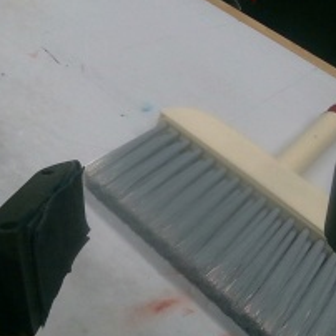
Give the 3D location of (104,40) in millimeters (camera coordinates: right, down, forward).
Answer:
(-57, -113, 325)

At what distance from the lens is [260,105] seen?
32.5cm

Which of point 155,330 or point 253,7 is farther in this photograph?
point 253,7

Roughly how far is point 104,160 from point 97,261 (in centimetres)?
5.7

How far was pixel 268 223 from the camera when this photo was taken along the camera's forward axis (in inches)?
7.63

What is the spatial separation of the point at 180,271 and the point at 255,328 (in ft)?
0.138

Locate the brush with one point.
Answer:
(242, 215)

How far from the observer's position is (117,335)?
0.485 ft

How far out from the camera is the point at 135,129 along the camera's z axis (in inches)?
9.76

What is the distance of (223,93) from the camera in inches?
12.61

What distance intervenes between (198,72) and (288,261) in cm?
21.0

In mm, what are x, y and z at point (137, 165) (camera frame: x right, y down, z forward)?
(-17, -1, 202)

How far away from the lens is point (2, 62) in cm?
25.8

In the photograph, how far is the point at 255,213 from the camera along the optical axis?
0.197 m

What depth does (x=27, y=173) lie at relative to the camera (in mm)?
194

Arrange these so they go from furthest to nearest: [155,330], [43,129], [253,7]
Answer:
[253,7], [43,129], [155,330]

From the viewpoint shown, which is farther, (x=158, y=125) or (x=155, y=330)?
(x=158, y=125)
